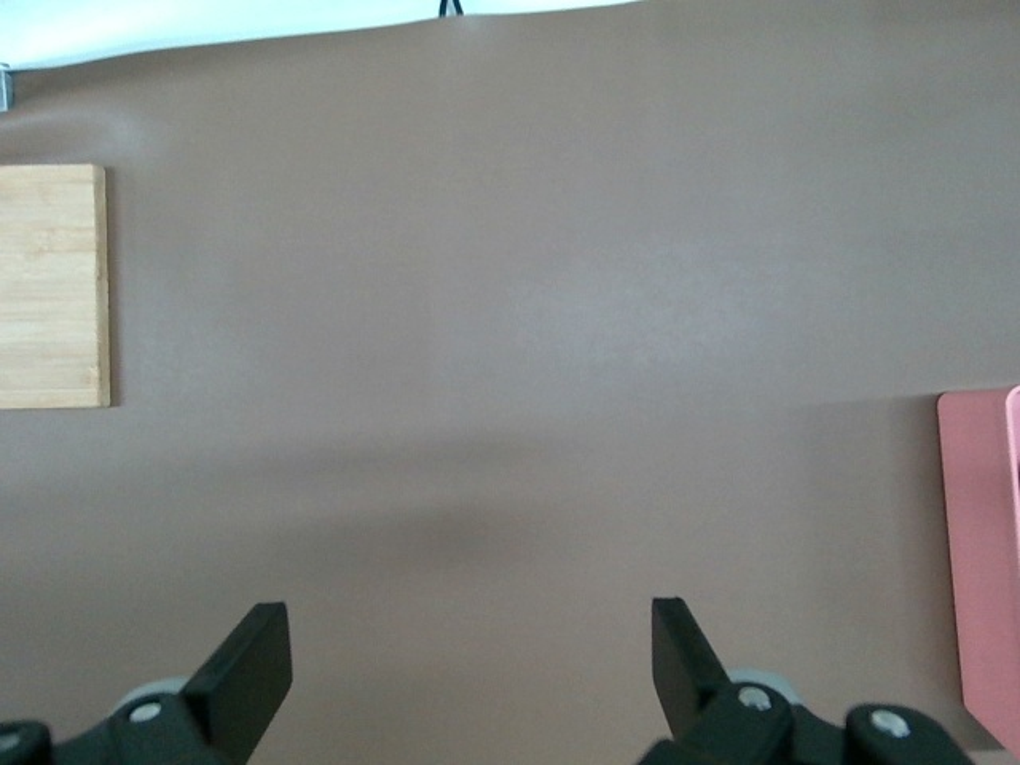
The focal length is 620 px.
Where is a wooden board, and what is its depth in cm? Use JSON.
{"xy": [54, 346], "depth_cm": 60.1}
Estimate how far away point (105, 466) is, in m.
0.613
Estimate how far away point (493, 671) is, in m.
0.593
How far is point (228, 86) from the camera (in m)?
0.606
